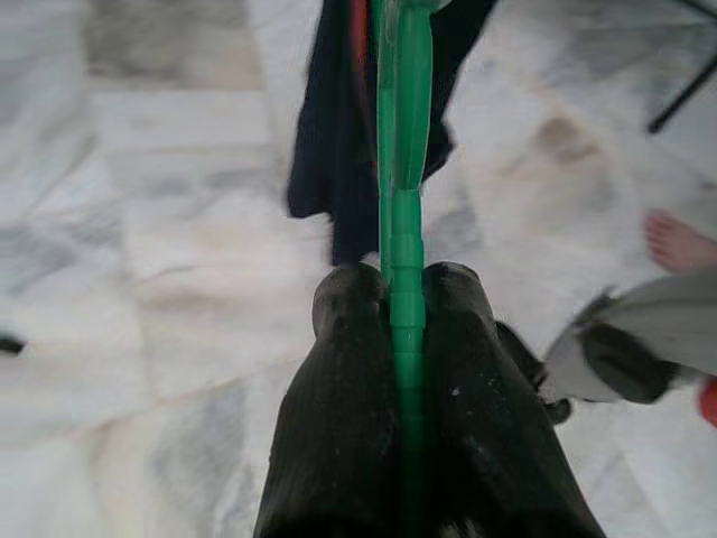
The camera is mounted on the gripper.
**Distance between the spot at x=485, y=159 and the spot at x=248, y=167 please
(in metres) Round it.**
0.44 metres

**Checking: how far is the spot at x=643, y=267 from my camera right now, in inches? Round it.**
33 inches

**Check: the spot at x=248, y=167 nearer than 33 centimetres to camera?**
no

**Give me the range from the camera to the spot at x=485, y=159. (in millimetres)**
837 millimetres

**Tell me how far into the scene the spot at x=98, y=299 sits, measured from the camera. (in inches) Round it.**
28 inches

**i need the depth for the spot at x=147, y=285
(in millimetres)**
716 millimetres

